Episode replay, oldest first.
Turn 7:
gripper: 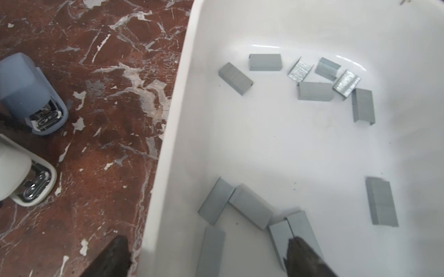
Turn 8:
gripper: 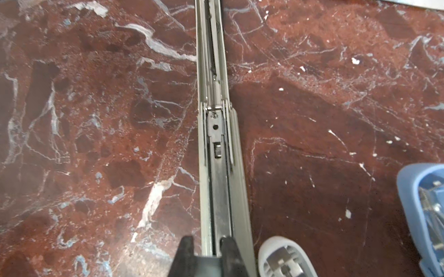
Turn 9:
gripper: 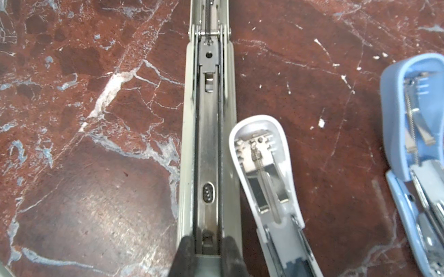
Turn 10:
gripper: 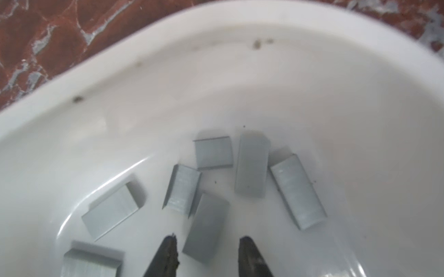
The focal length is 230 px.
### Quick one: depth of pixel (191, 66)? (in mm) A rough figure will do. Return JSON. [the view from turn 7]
{"value_mm": 122}

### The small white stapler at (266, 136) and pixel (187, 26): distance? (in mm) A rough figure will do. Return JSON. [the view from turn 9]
{"value_mm": 100}

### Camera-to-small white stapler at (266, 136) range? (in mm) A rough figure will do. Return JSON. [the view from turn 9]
{"value_mm": 118}

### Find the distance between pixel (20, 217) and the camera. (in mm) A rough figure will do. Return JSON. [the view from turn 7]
{"value_mm": 150}

